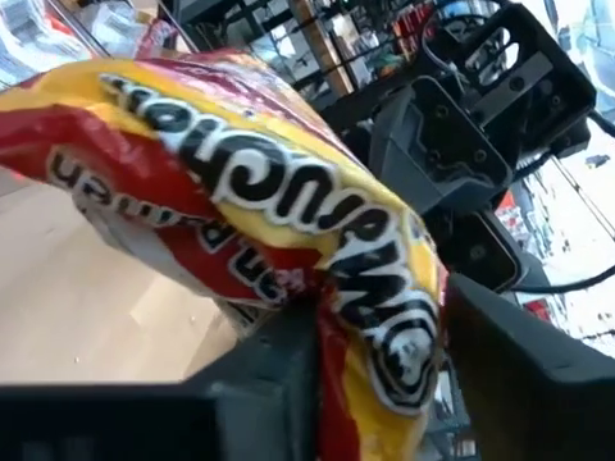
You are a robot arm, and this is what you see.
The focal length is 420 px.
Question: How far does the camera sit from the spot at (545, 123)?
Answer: around 17.3 cm

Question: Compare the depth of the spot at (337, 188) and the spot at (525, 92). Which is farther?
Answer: the spot at (525, 92)

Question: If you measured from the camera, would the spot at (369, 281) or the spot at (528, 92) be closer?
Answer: the spot at (369, 281)

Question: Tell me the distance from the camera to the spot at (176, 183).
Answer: around 8.9 cm

